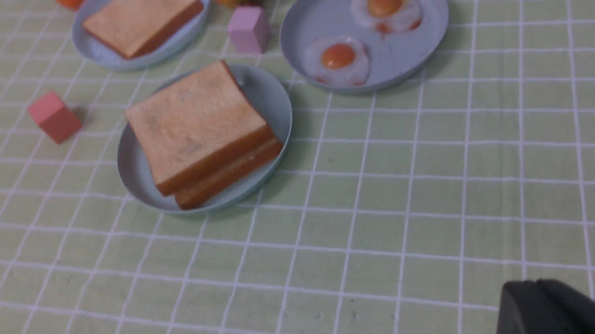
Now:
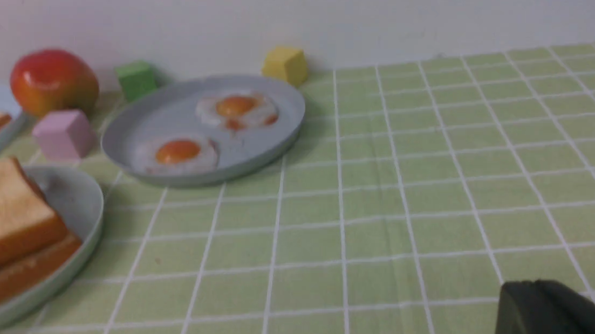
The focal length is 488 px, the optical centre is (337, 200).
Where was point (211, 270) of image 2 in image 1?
[368, 173]
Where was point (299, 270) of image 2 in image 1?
[432, 180]
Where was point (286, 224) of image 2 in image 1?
[423, 139]
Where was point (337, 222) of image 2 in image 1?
[463, 142]
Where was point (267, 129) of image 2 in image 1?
[411, 35]
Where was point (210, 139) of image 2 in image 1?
[363, 45]
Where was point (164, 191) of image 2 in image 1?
[330, 96]
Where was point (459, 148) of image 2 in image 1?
[580, 76]
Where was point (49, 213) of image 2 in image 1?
[261, 121]
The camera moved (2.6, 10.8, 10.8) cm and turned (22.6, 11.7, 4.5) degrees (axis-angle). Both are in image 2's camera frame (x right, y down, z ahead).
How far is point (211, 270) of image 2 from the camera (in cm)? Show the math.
Match in image 1: (368, 173)
Lens distortion: small
With the camera's turn undone = (368, 173) rotated by (-22.6, -11.7, -4.5) degrees = (271, 375)
Parallax in y = 375 - 270 = 105 px
Pixels from centre = 375 - 200 = 175 px
Depth = (focal length × move down - pixels from centre × move ahead) / parallax = (488 × 10.8 - 175 × 10.8) / 105 = (5270.4 - 1890) / 105 = 3380.4 / 105 = 32.2 cm
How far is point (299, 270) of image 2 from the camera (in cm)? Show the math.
Match in image 1: (432, 180)
Lens distortion: small
With the camera's turn undone = (432, 180) rotated by (-22.6, -11.7, -4.5) degrees = (339, 375)
Parallax in y = 375 - 270 = 105 px
Pixels from centre = 375 - 200 = 175 px
Depth = (focal length × move down - pixels from centre × move ahead) / parallax = (488 × 10.8 - 175 × 10.8) / 105 = (5270.4 - 1890) / 105 = 3380.4 / 105 = 32.2 cm
